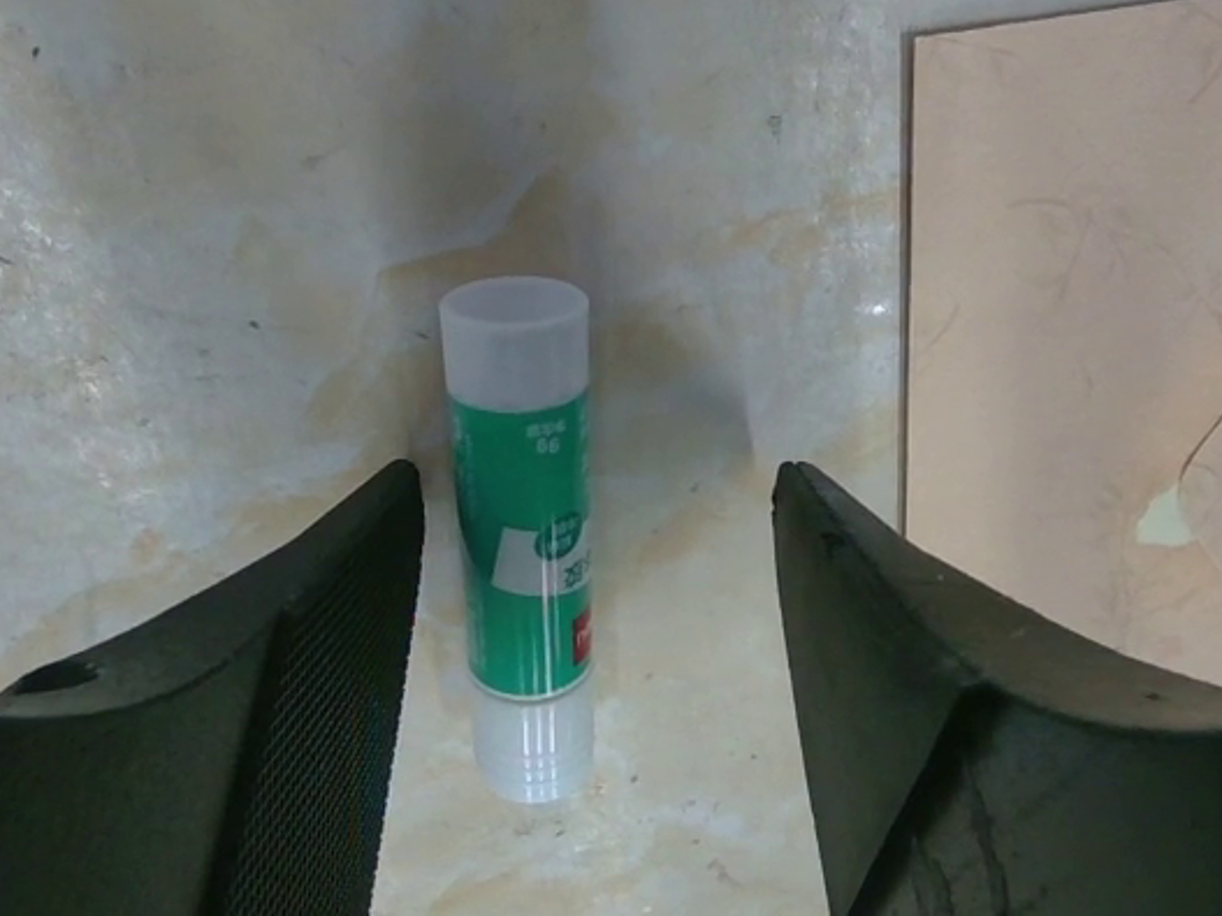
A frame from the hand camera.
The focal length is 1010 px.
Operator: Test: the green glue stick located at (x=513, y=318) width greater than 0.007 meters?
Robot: yes
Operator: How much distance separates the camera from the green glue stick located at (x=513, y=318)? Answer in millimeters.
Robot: 129
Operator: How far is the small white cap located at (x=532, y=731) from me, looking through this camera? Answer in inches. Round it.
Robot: 6
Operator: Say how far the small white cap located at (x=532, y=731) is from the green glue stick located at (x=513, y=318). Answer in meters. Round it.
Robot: 0.07
